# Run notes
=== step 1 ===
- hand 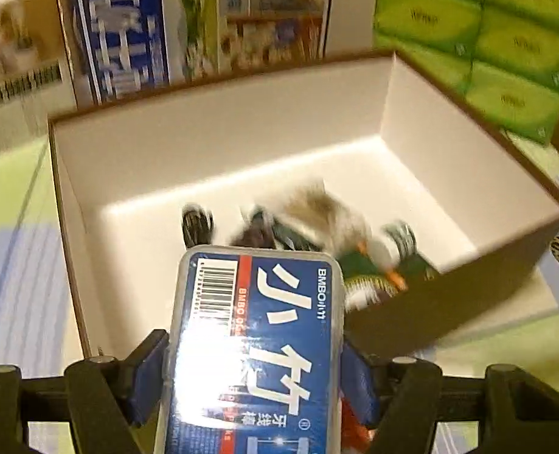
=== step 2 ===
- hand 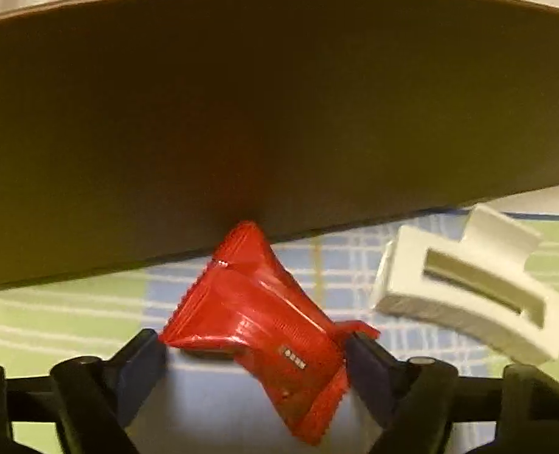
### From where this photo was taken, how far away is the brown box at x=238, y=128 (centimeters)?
11.9 cm.

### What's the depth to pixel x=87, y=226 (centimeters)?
14.0 cm.

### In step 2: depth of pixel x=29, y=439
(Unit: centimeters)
13.6 cm.

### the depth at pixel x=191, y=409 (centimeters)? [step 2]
15.4 cm.

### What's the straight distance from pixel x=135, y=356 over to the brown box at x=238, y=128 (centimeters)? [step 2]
6.8 cm.

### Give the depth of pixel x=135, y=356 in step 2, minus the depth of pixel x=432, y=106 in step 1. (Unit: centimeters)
-29.9 cm.

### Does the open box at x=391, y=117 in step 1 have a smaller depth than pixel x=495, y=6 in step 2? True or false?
False.

